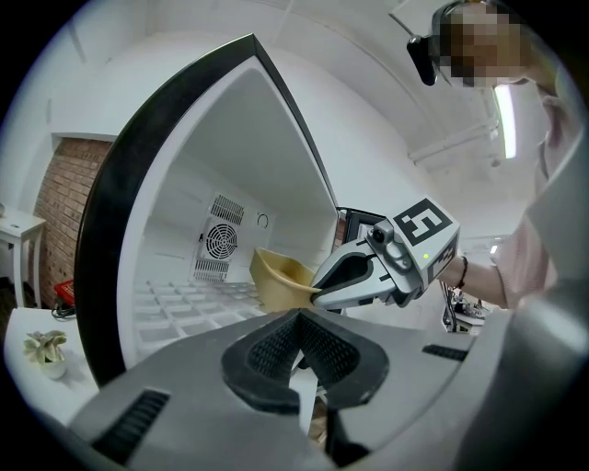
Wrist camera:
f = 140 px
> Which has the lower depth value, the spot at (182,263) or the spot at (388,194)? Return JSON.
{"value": "spot at (182,263)"}
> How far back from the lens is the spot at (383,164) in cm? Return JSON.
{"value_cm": 117.1}
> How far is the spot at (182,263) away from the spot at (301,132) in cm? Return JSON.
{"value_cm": 30.3}
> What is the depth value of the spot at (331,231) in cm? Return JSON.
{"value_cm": 37.6}
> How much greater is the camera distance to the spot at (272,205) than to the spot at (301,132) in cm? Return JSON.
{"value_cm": 25.1}
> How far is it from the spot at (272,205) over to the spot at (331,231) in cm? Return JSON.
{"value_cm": 18.4}
